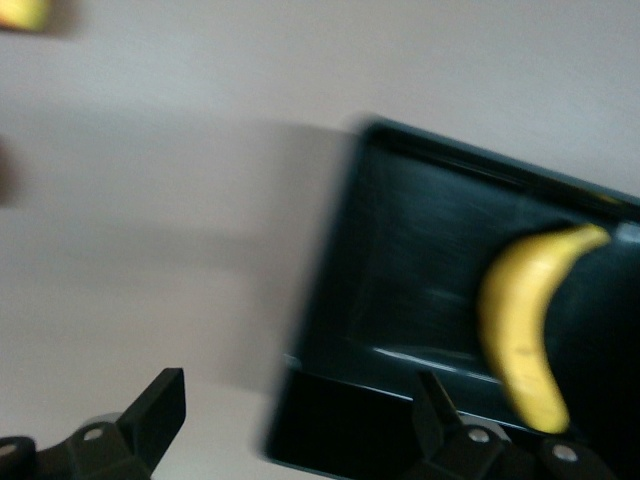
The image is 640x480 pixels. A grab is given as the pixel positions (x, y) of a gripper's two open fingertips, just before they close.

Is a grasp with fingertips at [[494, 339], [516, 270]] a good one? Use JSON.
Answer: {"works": false, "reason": "too_narrow"}

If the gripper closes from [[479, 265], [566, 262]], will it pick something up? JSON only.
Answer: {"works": false, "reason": "off_balance"}

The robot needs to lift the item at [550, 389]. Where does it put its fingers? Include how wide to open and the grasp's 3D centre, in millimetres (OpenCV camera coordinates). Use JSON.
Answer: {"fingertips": [[469, 324], [542, 328]], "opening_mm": 63, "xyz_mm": [158, 71, 332]}

